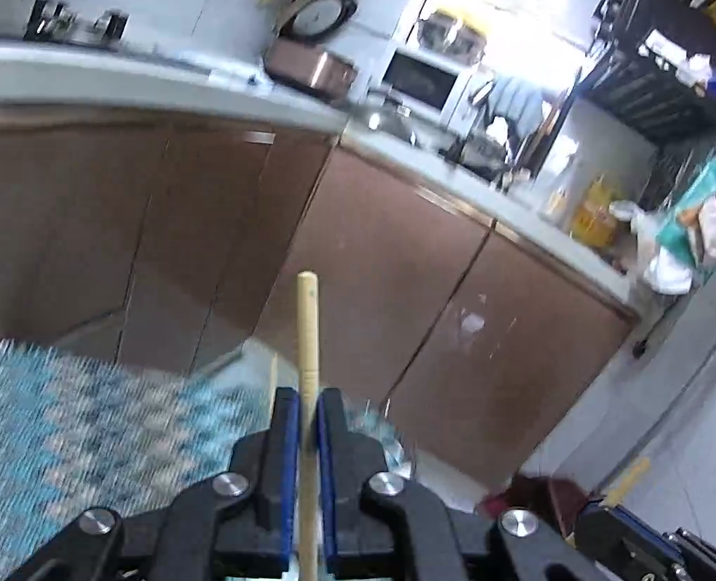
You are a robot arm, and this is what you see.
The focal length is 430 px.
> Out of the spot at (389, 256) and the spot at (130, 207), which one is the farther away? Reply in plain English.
It would be the spot at (389, 256).
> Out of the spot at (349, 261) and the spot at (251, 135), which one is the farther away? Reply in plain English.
It would be the spot at (349, 261).
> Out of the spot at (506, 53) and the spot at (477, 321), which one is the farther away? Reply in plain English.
It would be the spot at (506, 53).
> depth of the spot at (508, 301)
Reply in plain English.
I'd say 41.1 in.
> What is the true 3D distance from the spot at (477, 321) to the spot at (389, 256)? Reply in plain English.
~11.2 in
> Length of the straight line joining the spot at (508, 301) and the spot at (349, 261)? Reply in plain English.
~17.0 in
